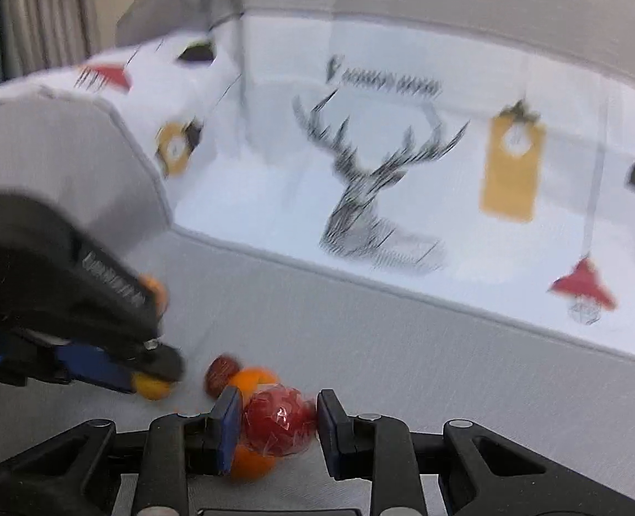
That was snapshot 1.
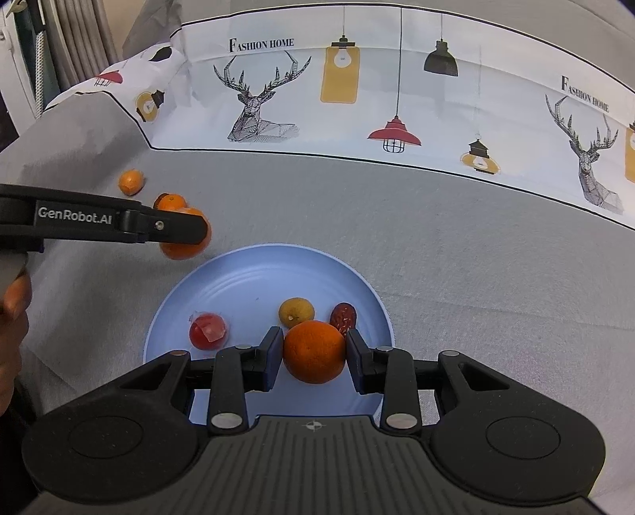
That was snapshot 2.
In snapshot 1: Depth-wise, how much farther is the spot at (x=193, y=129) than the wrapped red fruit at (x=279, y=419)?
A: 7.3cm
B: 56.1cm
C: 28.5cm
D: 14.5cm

C

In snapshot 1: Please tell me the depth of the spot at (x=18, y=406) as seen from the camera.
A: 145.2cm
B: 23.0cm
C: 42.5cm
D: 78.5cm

B

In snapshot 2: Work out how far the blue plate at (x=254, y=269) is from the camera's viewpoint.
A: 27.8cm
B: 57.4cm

A

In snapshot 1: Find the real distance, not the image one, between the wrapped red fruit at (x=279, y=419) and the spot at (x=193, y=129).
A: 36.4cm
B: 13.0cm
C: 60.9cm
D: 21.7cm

A

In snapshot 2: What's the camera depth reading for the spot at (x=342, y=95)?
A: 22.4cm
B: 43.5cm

B

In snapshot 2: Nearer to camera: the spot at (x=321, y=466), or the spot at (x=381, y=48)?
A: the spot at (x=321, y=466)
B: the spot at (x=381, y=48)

A

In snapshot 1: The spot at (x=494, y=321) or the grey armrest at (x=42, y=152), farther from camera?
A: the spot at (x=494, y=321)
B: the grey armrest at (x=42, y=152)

A

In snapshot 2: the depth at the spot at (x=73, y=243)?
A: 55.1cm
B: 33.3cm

B

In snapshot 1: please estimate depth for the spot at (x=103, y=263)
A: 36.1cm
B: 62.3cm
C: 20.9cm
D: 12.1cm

D

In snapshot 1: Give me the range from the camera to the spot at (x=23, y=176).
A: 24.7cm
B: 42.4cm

A

